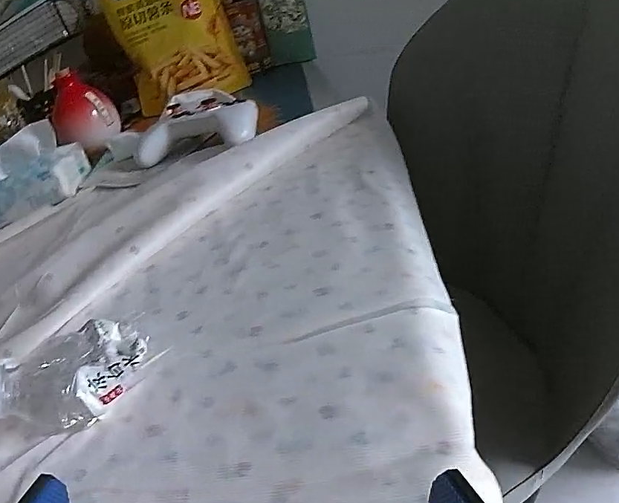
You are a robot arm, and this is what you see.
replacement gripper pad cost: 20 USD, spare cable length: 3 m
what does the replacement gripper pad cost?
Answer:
20 USD
Out of pixel (3,435) and the grey moulded chair located at (567,192), which is closer in?
Answer:
Pixel (3,435)
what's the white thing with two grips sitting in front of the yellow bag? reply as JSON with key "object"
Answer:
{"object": "game controller"}
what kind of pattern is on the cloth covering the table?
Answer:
small, faint scattered marks
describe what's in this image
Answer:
A table draped in a pale patterned cloth holds a crumpled clear plastic bottle, a white game controller, a yellow snack bag and a tissue pack, with a dark grey chair on the right.
